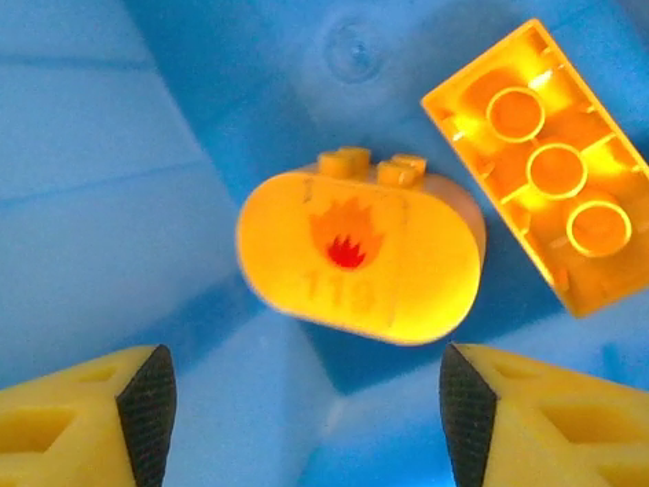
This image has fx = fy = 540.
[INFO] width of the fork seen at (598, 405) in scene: No fork in view.
